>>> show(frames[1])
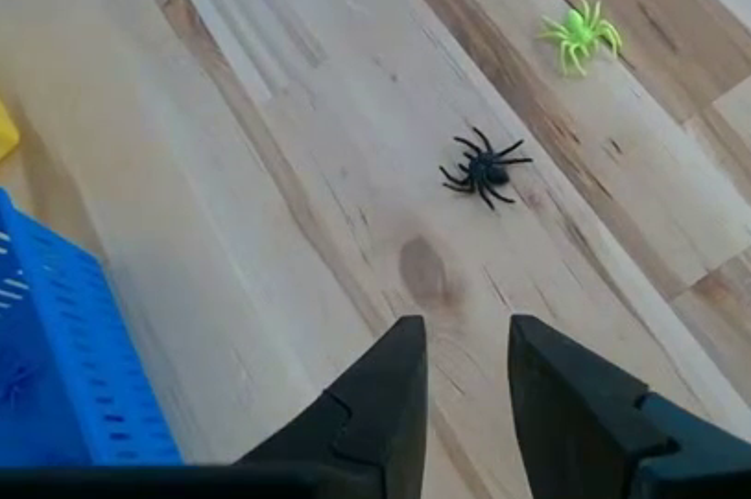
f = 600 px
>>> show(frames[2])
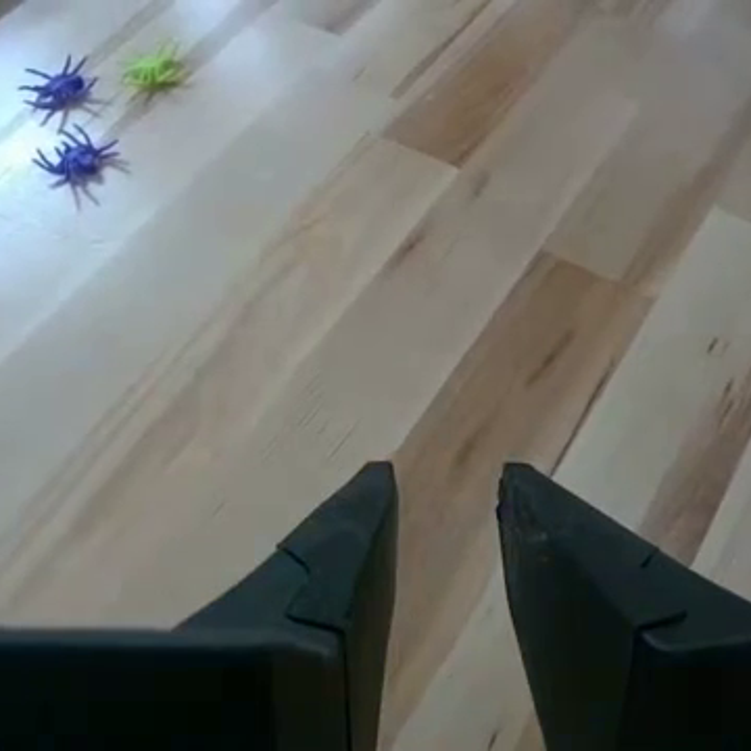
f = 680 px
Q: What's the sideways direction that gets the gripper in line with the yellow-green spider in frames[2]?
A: Left.
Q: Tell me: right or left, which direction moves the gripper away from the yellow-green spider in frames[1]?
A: Left.
